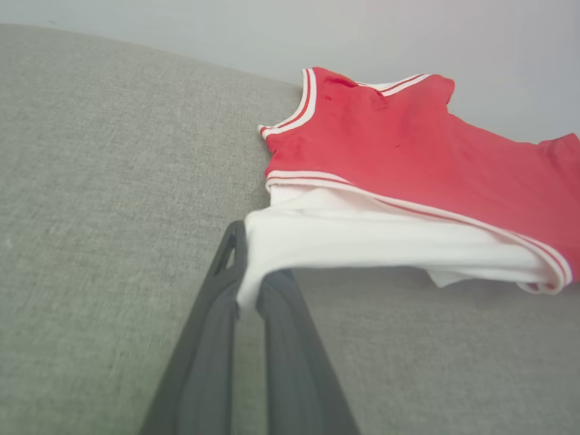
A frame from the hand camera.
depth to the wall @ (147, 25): 41.0 centimetres
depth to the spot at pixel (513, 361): 16.6 centimetres
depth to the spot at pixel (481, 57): 47.8 centimetres
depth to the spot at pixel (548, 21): 44.3 centimetres
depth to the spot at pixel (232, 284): 7.5 centimetres
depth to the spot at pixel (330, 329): 14.3 centimetres
